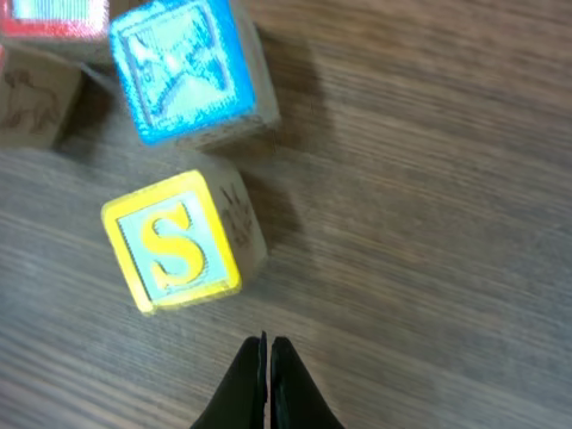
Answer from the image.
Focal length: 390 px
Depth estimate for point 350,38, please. 10.7 centimetres
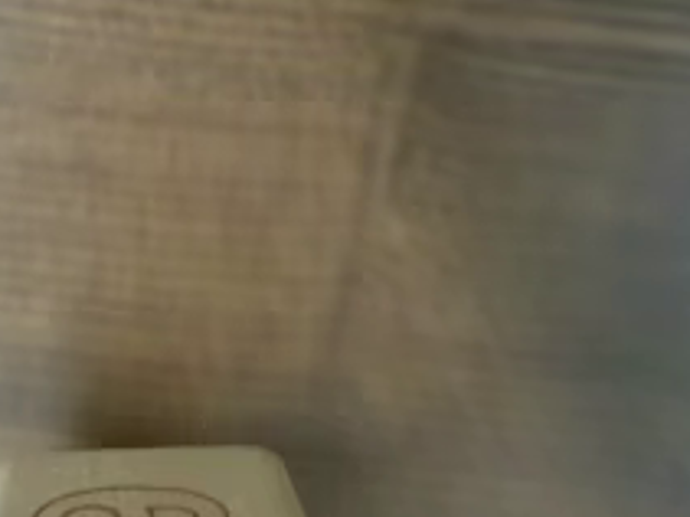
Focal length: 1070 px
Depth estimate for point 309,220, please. 12.2 centimetres
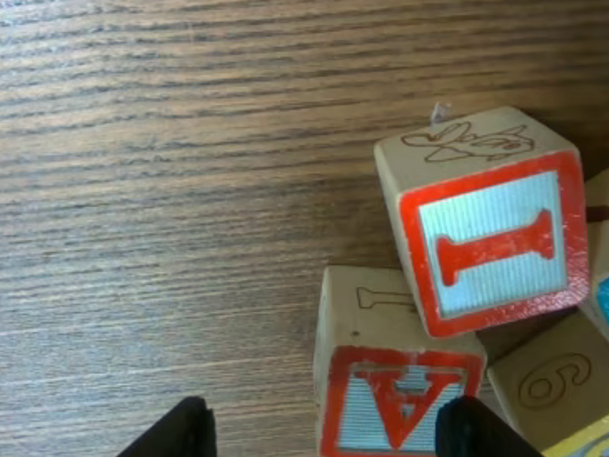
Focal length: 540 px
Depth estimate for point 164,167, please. 11.6 centimetres
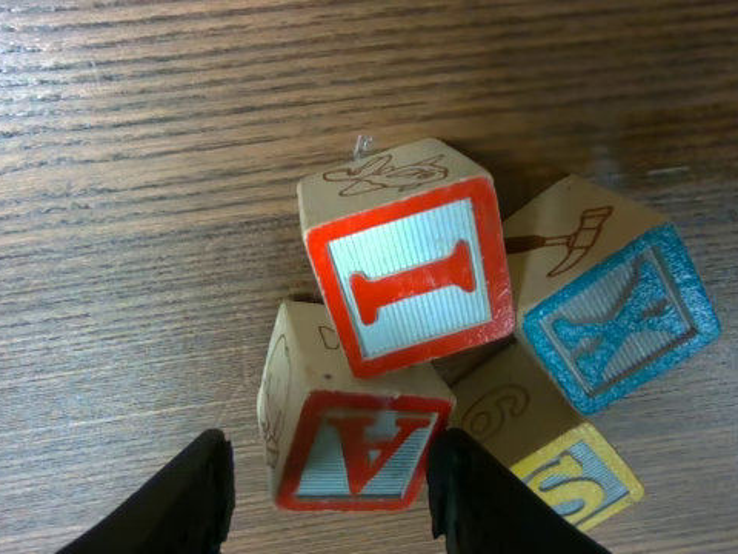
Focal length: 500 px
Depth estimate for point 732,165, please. 11.5 centimetres
